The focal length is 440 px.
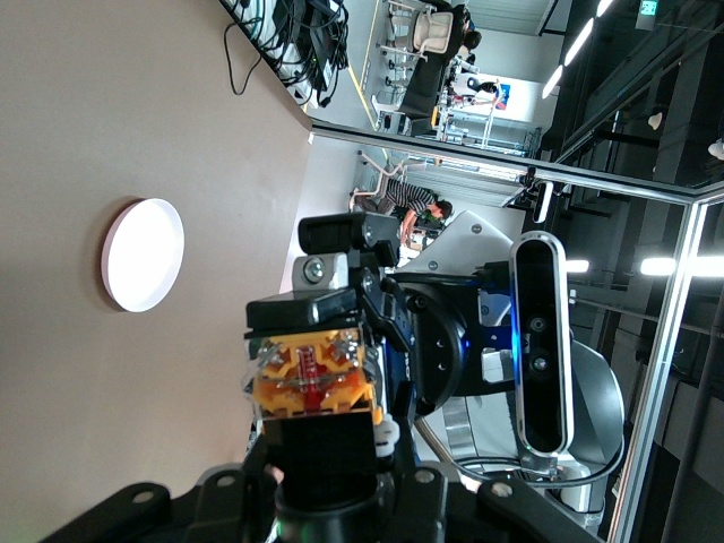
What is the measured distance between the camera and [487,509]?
104 millimetres

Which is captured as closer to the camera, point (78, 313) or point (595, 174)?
point (78, 313)

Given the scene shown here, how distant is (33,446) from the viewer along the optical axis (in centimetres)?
58.2

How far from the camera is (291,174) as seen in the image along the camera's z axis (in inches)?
51.14

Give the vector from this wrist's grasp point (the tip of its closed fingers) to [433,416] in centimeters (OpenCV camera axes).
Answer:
(5.2, 2.3, 10.1)

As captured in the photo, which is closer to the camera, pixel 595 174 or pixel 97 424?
pixel 97 424

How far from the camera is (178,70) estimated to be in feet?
2.307

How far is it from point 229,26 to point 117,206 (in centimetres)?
42.2

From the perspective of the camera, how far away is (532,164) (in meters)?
1.228

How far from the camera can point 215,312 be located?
101.5 cm

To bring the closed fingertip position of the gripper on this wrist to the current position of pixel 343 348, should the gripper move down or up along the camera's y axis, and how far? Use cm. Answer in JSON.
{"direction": "up", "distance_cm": 3.9}

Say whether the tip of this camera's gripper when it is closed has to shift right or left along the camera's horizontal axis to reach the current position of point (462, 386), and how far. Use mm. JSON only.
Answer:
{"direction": "right", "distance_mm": 66}

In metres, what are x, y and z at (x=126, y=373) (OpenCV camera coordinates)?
(-0.406, 0.165, 0.739)

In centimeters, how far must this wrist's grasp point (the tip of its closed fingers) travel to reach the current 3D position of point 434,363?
9.7

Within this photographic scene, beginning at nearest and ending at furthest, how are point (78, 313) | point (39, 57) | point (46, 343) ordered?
point (39, 57)
point (46, 343)
point (78, 313)

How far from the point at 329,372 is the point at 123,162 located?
0.627 m

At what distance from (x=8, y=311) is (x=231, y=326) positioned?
2.057 ft

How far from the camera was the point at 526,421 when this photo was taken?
21.8cm

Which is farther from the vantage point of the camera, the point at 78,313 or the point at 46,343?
the point at 78,313

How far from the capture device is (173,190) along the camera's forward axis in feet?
2.495

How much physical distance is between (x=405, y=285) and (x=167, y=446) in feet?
2.898

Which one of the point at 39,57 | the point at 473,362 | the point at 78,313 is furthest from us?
the point at 78,313

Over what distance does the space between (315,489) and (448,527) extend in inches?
1.90

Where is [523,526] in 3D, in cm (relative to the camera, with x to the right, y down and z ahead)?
(3.4, 5.4, 9.4)

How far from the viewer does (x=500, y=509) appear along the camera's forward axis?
100mm

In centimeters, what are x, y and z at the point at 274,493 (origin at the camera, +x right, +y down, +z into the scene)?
(-2.8, 6.6, 13.3)

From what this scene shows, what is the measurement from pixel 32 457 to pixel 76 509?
16.8cm
